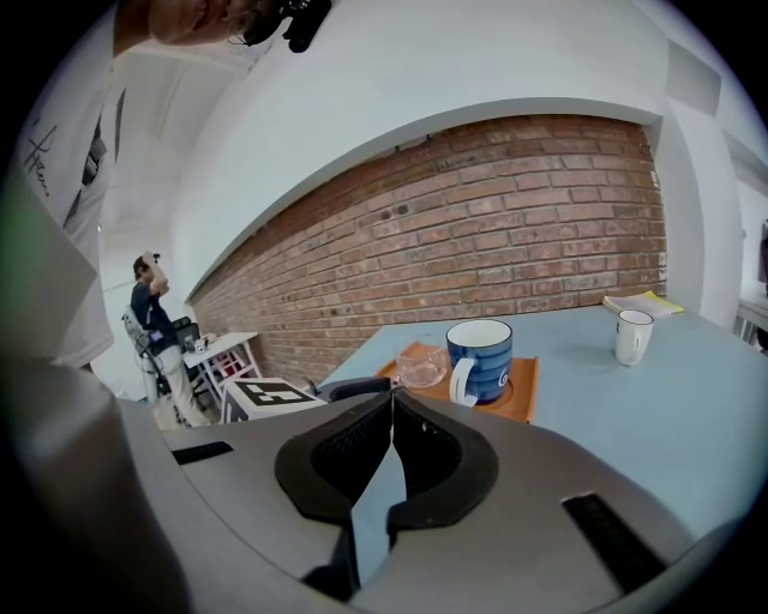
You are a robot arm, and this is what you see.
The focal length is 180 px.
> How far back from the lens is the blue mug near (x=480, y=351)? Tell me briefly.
About 17 centimeters.
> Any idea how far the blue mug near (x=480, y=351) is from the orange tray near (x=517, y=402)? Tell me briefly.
Looks like 10 centimeters.
